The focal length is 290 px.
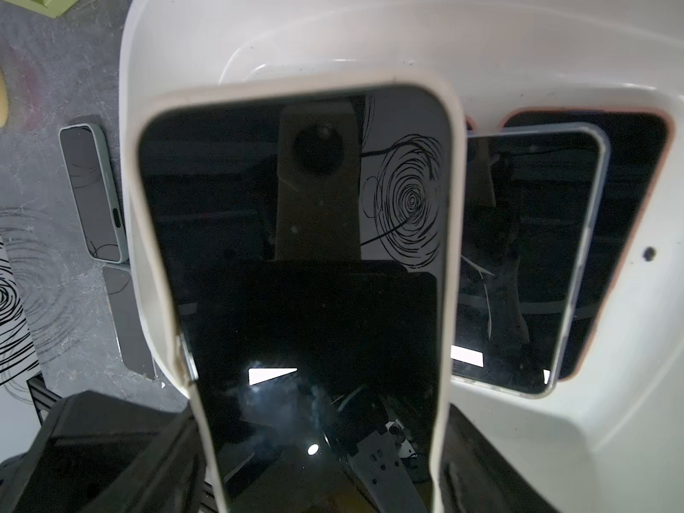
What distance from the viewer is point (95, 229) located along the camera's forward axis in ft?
1.10

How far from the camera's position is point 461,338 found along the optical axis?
199 millimetres

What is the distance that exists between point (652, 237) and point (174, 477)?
0.24m

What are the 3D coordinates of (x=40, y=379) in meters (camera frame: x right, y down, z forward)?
(-0.647, 0.246, 0.565)

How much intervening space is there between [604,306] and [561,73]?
128 mm

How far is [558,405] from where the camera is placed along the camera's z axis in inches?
8.23

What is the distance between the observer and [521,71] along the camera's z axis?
0.17m

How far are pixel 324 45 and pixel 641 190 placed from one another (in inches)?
7.70

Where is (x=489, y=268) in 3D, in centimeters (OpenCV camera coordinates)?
(8.8, 0.7, 18.1)

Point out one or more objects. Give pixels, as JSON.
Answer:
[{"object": "cream-cased phone", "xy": [296, 221]}]

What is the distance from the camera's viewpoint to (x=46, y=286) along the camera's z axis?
432 millimetres

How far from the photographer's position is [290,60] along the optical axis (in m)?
0.21

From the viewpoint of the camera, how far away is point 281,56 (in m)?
0.21

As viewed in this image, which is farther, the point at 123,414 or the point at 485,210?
the point at 485,210

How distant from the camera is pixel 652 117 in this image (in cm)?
14.9

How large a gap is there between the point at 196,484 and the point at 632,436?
0.757 ft

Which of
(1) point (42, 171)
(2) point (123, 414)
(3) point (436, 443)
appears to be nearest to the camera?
(3) point (436, 443)

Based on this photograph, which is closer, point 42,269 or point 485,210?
point 485,210
